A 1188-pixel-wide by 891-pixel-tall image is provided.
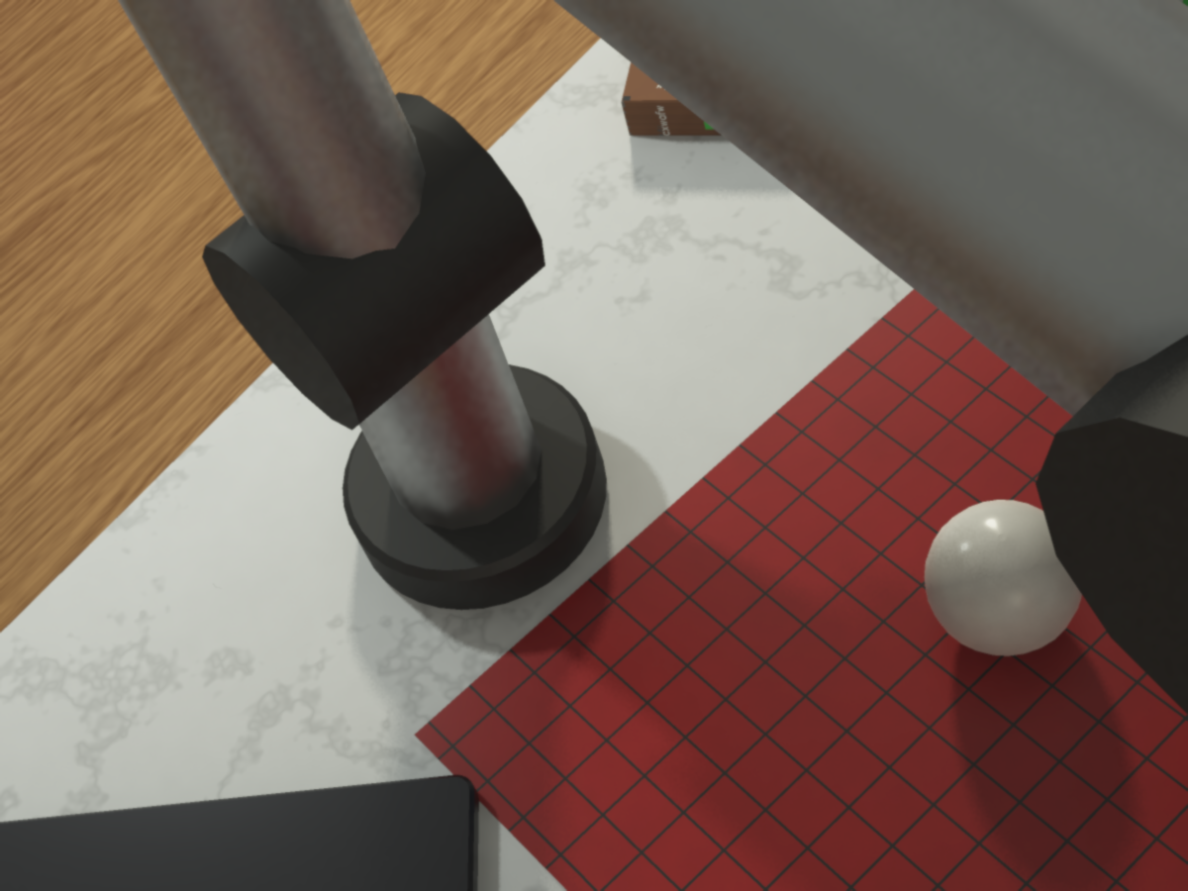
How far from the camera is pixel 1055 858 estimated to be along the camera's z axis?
0.785 metres

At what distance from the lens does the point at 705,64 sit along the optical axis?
376mm

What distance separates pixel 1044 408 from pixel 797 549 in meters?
0.140

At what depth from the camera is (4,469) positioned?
6.831 ft

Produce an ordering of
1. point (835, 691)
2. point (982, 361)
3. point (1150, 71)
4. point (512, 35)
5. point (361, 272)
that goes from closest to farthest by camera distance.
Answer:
point (1150, 71)
point (361, 272)
point (835, 691)
point (982, 361)
point (512, 35)

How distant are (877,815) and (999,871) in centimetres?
5.6

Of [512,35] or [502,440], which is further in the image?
[512,35]

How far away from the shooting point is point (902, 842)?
2.631 ft

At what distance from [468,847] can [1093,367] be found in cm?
53.9

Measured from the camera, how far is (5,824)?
0.878 meters

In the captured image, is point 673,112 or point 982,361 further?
point 673,112

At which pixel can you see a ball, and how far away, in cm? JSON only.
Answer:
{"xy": [999, 579], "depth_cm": 79.2}

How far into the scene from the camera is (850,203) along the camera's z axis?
0.368 m

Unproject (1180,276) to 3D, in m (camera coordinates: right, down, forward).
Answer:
(0.102, -0.029, 0.327)

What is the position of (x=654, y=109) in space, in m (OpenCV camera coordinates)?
(0.034, -0.186, 1.045)

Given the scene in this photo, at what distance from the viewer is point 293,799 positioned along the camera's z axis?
33.72 inches

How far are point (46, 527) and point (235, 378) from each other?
259 mm

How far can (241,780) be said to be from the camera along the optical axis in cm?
88.2
